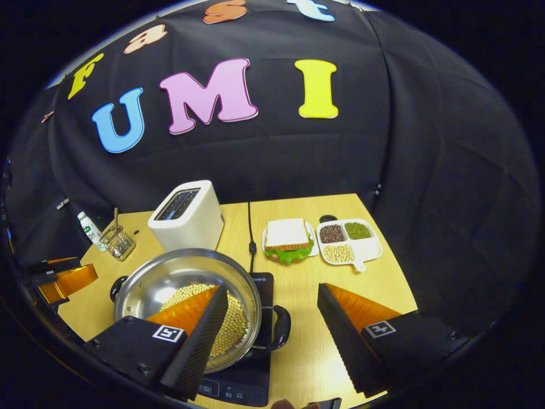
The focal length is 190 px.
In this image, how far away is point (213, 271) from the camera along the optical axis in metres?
0.305

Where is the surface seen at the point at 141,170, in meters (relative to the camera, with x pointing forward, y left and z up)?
(0.696, 0.613, 0.186)

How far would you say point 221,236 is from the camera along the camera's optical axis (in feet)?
1.795

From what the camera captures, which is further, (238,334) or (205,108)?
(205,108)

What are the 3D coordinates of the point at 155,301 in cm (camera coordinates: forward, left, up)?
(26.5, 23.4, -22.0)

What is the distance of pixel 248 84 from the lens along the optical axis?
55.1cm

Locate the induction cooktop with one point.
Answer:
(247, 383)

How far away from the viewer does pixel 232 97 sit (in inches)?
22.73

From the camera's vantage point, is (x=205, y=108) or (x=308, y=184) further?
(x=308, y=184)

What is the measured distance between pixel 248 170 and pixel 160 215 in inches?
17.65

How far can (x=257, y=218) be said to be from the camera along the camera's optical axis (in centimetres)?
60.3

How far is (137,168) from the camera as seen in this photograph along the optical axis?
686 mm

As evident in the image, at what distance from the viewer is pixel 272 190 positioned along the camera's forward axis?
82.7 centimetres

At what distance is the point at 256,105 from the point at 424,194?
0.844m

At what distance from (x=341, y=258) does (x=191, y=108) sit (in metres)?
0.763

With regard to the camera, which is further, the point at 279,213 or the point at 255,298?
the point at 279,213

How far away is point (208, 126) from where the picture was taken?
636mm

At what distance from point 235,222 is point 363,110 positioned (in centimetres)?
73.7

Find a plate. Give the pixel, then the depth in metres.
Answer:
[311, 247], 0.394 metres
